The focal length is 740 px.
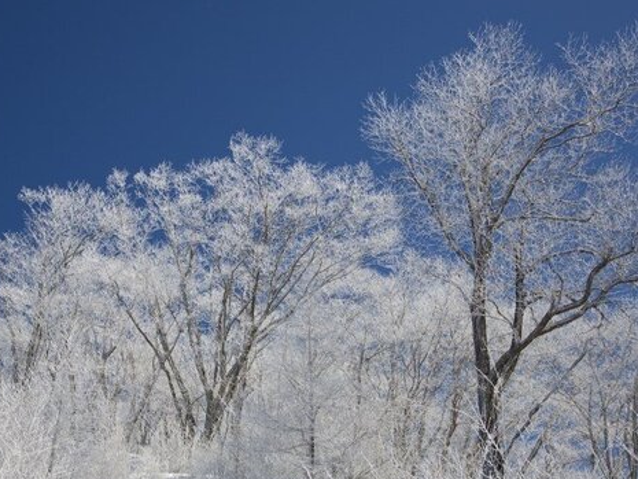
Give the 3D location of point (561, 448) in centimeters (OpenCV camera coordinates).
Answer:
(375, 322, 1167)

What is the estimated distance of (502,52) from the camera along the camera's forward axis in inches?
422

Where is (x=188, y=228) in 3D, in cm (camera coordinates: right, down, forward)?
(-381, -32, 2143)

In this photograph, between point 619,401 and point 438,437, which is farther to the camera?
point 438,437

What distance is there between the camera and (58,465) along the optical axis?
34.9 feet

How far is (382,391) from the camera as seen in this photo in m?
13.4

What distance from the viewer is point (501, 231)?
10136 mm

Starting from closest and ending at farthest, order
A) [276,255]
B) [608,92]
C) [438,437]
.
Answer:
[608,92], [438,437], [276,255]

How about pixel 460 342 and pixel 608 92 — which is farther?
pixel 460 342

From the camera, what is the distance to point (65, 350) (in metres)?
11.4

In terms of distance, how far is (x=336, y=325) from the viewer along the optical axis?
43.0 ft

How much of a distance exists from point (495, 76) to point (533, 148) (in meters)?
1.22

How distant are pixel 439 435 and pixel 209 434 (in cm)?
693

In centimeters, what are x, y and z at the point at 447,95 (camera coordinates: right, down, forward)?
(189, -211, 1091)

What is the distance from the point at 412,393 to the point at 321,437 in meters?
2.33

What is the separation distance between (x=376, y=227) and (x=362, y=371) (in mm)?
7944

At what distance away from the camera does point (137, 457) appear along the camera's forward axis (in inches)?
598

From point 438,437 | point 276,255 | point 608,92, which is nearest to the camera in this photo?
point 608,92

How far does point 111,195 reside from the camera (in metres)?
23.2

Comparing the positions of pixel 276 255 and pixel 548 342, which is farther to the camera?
pixel 276 255

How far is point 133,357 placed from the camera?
26.6m

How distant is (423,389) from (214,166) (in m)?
10.1

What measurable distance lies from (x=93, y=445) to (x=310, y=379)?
3.72m
